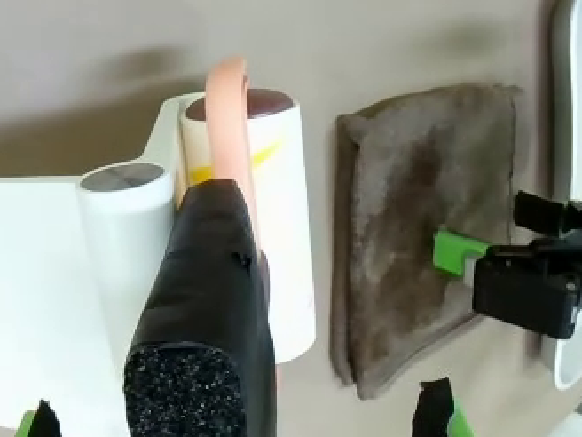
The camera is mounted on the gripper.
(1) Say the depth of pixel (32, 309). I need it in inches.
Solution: 8 inches
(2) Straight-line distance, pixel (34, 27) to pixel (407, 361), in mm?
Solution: 290 millimetres
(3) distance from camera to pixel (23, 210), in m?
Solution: 0.18 metres
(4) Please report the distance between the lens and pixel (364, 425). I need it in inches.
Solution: 16 inches
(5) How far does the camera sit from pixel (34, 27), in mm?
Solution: 216 millimetres
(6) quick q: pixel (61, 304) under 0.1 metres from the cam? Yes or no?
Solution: no
